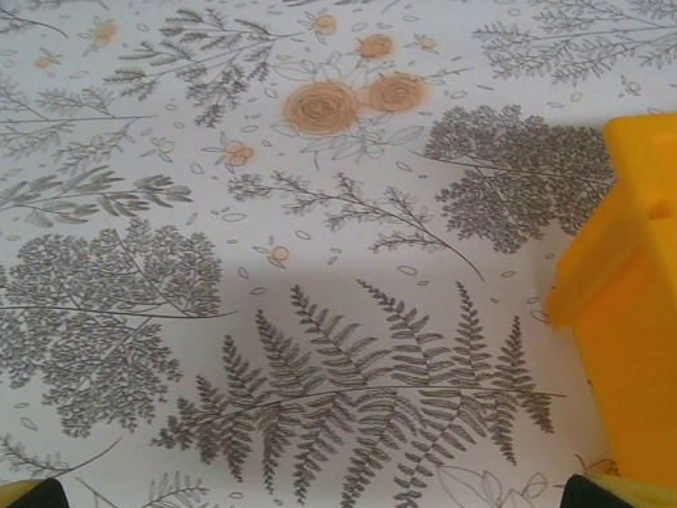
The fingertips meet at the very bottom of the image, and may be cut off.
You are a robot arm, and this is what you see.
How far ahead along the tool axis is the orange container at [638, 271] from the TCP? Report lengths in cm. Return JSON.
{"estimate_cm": 8.1}
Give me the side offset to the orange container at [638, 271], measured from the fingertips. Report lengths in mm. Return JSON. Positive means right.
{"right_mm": 104}
